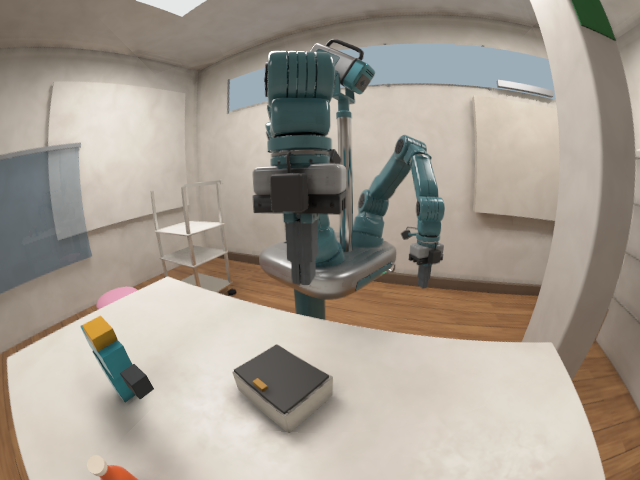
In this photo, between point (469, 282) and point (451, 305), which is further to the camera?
point (469, 282)

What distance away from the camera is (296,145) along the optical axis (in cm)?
21.9

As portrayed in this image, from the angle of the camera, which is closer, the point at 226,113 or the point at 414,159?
the point at 414,159

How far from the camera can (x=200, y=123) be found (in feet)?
10.907

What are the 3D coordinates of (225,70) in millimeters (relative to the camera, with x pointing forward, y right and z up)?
(2906, -1428, 2561)

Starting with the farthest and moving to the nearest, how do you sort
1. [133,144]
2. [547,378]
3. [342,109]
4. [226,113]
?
[226,113] > [133,144] > [342,109] > [547,378]

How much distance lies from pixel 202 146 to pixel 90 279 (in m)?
2.574

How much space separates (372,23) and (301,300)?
3026mm

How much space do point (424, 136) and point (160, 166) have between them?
11.079ft

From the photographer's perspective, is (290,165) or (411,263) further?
(411,263)

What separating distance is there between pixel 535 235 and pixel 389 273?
1.804 metres

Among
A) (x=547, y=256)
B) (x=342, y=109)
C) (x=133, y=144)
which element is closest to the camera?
(x=342, y=109)

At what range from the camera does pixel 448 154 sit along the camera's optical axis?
86.46 inches

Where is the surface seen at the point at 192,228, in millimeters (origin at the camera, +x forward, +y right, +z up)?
(2195, -1254, 113)

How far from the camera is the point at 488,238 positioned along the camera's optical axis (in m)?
2.233

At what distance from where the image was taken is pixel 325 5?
1.794m

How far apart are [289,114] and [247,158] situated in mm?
3239

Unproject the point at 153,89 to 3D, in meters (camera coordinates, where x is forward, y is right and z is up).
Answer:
(2.413, -2.319, 2.096)

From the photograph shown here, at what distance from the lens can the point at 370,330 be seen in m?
0.657

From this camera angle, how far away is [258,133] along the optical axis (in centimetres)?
297.7

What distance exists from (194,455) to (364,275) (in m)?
0.711

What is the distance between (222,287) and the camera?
242.4 centimetres

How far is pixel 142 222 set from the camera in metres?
2.740
